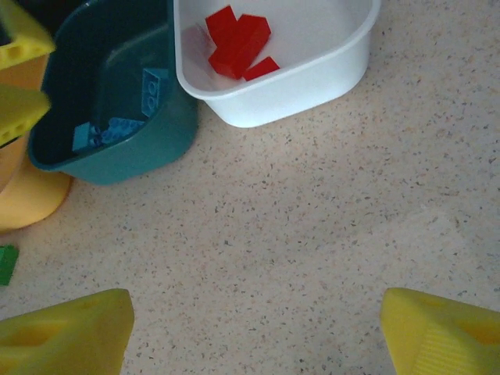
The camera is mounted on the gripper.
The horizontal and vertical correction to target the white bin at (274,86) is one centimetre right and four centimetres up.
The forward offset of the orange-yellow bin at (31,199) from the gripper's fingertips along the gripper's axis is twenty centimetres.
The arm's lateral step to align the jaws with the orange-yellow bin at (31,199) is twenty-two centimetres left.
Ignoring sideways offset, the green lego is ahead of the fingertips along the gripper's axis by nineteen centimetres.
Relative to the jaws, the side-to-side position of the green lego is twenty-six centimetres left.
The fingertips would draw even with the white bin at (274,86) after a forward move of seventeen centimetres.
